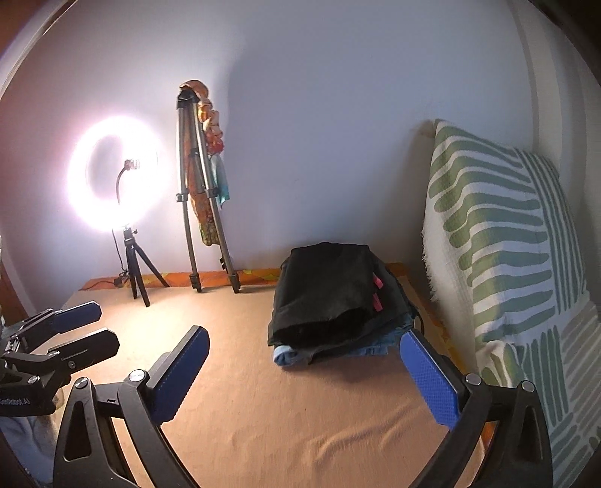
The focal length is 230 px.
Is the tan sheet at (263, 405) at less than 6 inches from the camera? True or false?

false

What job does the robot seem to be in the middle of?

It seems to be handling or stacking folded clothes, though the exact task isn't certain from this one view.

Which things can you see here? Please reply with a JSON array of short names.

["ring light", "small black tripod", "taller tripod", "colourful cloth", "black folded garment", "blue folded fabric", "green and white patterned pillow", "tan sheet", "gripper jaws with blue pads"]

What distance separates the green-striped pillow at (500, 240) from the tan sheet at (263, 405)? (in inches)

19.0 inches

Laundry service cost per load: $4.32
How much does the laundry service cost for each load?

The laundry service costs $4.32 per load.

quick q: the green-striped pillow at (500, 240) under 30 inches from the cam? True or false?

true

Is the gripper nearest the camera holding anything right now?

No, its jaws are open and nothing is gripped between them.

